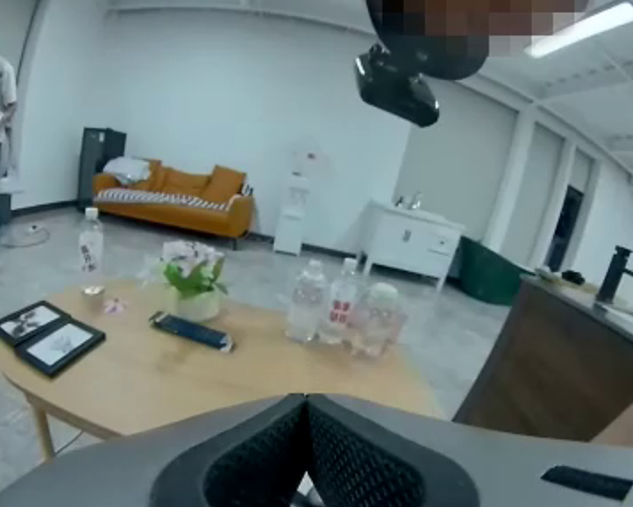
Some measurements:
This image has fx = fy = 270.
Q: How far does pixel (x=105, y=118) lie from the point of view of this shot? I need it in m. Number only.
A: 2.65
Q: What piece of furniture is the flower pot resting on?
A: The flower pot is on the light wooden table.
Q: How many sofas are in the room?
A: One sofa
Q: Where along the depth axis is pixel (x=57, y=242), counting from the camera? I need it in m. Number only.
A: 1.69
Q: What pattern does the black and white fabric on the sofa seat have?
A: Stripes
